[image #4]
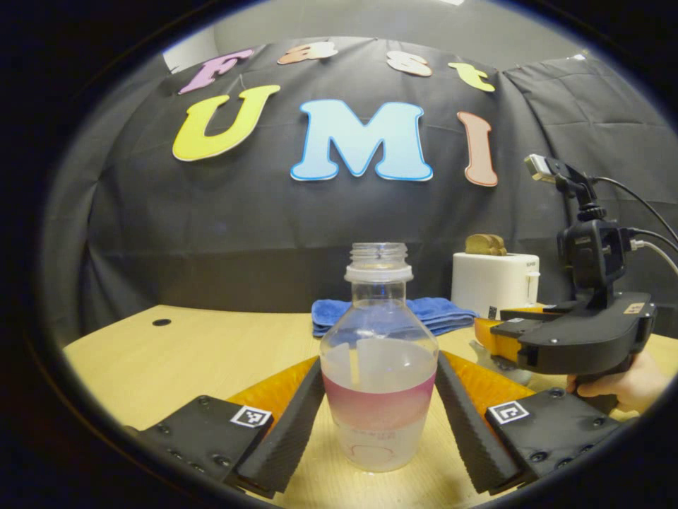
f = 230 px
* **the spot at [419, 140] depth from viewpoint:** 0.544 m.
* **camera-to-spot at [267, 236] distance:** 0.550 m.
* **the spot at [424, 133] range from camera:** 0.545 m.
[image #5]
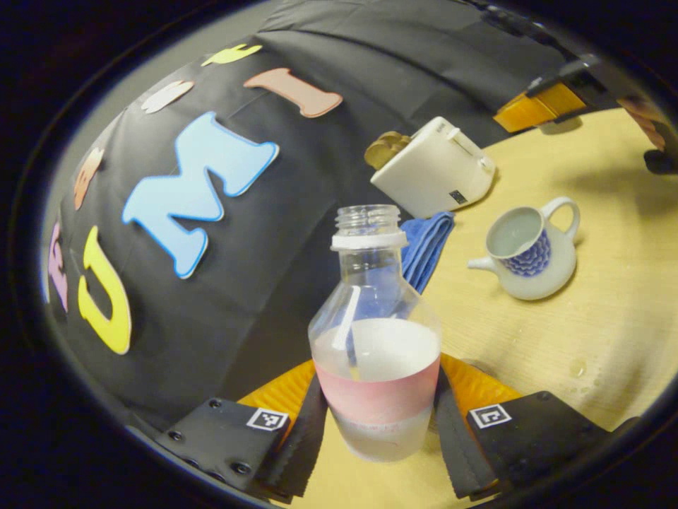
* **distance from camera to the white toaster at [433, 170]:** 0.324 m.
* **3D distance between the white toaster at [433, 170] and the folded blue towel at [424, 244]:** 0.145 m.
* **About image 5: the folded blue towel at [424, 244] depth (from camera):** 0.369 m.
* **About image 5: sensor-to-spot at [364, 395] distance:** 0.076 m.
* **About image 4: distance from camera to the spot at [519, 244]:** 0.552 m.
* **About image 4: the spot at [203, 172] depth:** 0.546 m.
